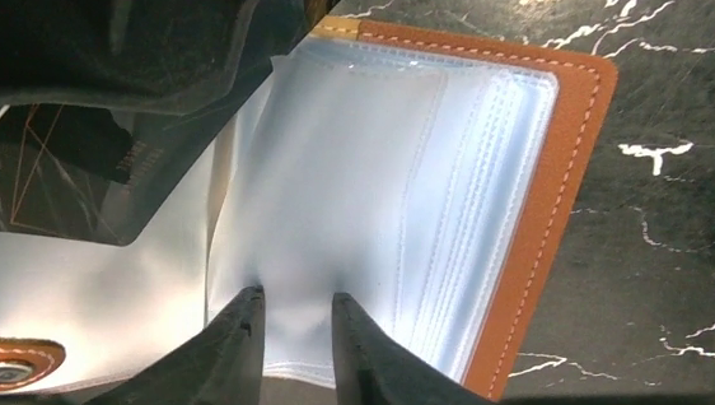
Prompt: farther from camera: the spot at pixel column 496, row 338 than the spot at pixel column 97, row 21?
A. No
B. Yes
Response: B

Prompt: Find the depth of the spot at pixel column 688, row 4.
A. 0.250 meters
B. 0.066 meters
C. 0.129 meters
D. 0.034 meters
Response: C

Prompt: Which one is closer up, the spot at pixel column 20, row 93 or the spot at pixel column 513, row 200?
A. the spot at pixel column 513, row 200
B. the spot at pixel column 20, row 93
Response: B

Prompt: how far away is the spot at pixel column 616, row 205 from the camera in this shot
A. 0.039 meters
B. 0.076 meters
C. 0.280 meters
D. 0.146 meters
Response: D

Prompt: How much is the distance from the spot at pixel column 688, row 4 to the spot at pixel column 20, row 93?
A. 0.045 meters
B. 0.133 meters
C. 0.078 meters
D. 0.229 meters
Response: B

Prompt: How far is the spot at pixel column 487, row 195 from me, looking through this camera?
A. 0.142 meters
B. 0.092 meters
C. 0.059 meters
Response: A

Prompt: How far would I have to move to get from the spot at pixel column 513, row 200 to the spot at pixel column 496, row 338 in a straight line?
A. 0.042 meters
B. 0.028 meters
Response: A

